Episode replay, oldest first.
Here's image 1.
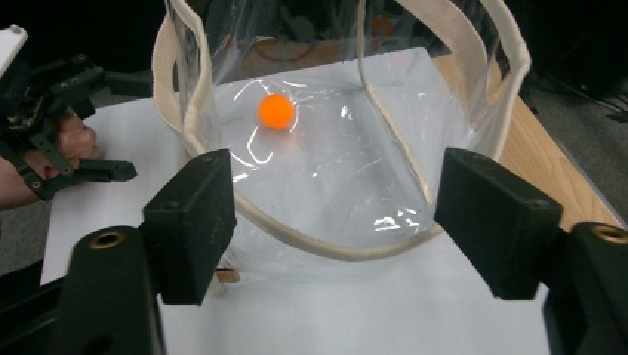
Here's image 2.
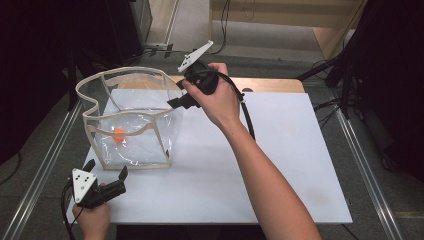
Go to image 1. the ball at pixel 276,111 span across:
4 centimetres
